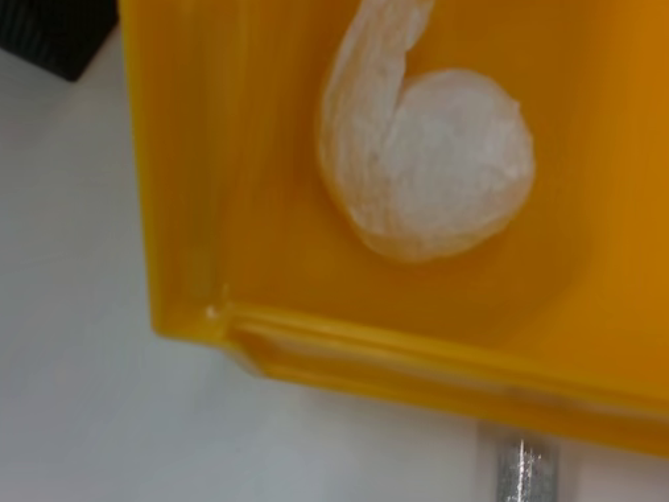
Operator: Quick one: depth of the paper ball at (x=425, y=157)? Use metres. Digits only.
Robot: 0.177
Operator: Quick one: depth of the knife at (x=524, y=501)? Use metres. Digits only.
Robot: 0.198
Operator: Quick one: depth of pixel (x=399, y=484)? Use metres. Digits only.
Robot: 0.201
Operator: Quick one: depth of pixel (x=339, y=101)? Use metres. Digits only.
Robot: 0.181
Operator: Quick one: depth of pixel (x=667, y=114)? Use metres. Digits only.
Robot: 0.221
